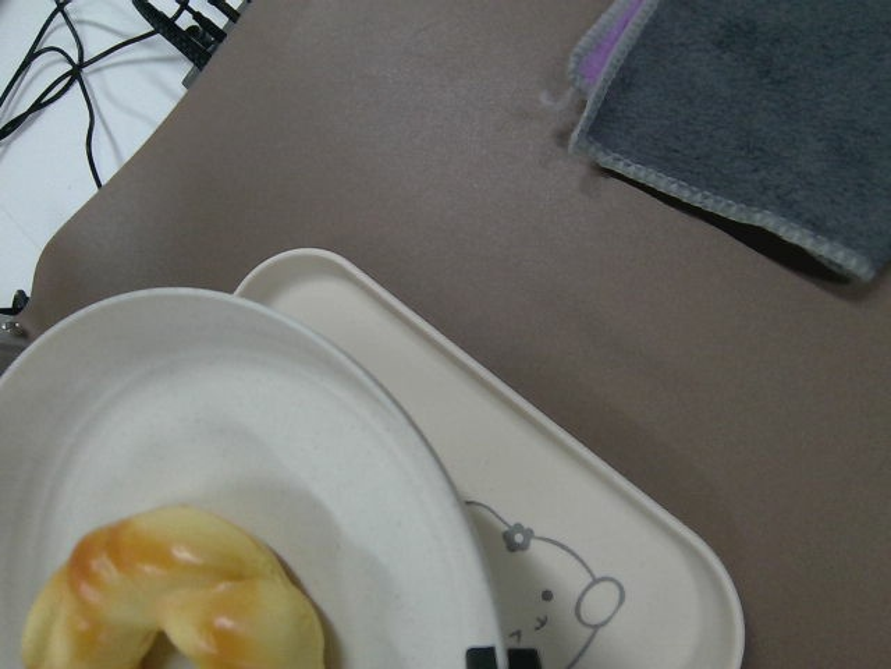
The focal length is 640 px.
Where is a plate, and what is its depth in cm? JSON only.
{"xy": [169, 396], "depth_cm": 20.4}
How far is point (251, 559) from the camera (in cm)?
18.0
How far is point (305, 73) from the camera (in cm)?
28.7
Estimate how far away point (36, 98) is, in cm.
48.2
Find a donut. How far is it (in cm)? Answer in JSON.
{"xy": [177, 572], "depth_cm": 17.1}
